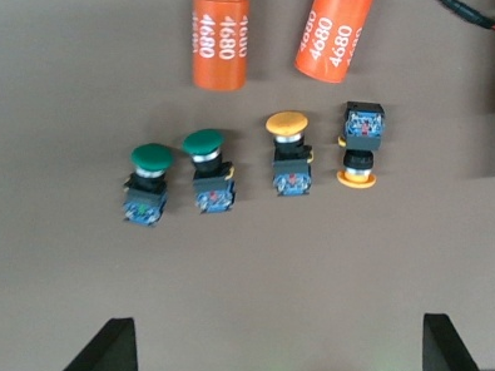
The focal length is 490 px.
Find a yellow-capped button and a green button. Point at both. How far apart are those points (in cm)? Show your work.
Yellow-capped button: pixel (286, 124), depth ≈ 44.9 cm
Green button: pixel (152, 157), depth ≈ 46.4 cm
Gap across the image ≈ 13.3 cm
Depth gap = 46.4 − 44.9 = 1.5 cm
Straight-line distance = √(gap across the image² + depth gap²) = √(13.3² + 1.5²) = 13.4 cm
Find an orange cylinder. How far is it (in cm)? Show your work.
Location: (218, 6)
Edges: (192, 38), (247, 40)
Apparent size = √((247 − 192)² + (40 − 38)²) = 55 px
Physical size ≈ 4.5 cm
Depth = focal length × physical size / apparent size = 490 × 4.5 / 55 = 40.1 cm
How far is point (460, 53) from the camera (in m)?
0.45
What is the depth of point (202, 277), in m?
0.55
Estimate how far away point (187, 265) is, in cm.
54.4
